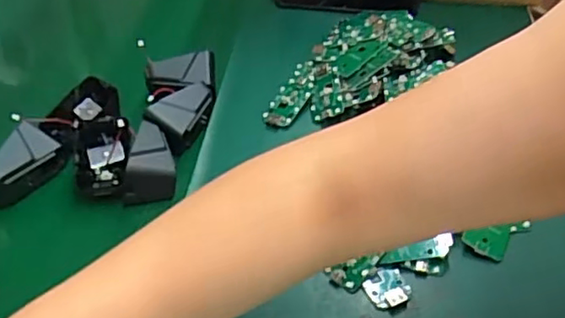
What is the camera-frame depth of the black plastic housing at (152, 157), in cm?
51.1
